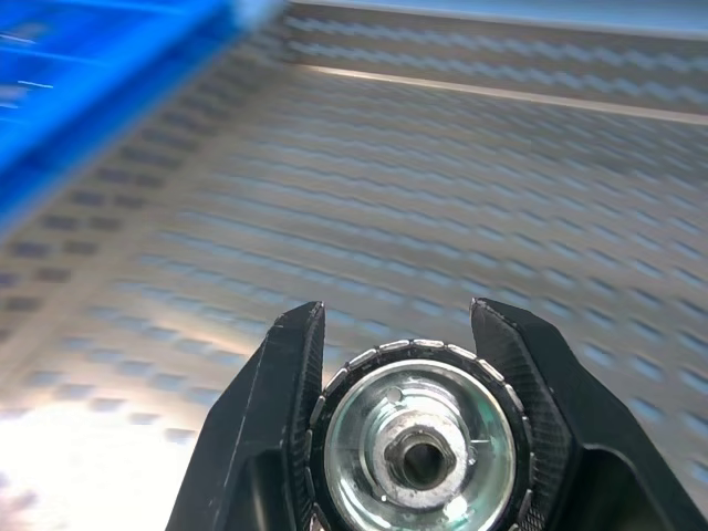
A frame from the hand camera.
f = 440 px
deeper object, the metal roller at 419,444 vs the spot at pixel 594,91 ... the spot at pixel 594,91
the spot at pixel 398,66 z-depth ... 11.8 inches
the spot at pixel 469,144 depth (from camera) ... 10.3 inches
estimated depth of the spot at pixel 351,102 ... 11.7 inches
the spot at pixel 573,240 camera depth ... 8.3 inches
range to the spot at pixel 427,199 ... 9.3 inches
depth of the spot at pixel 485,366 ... 2.8 inches
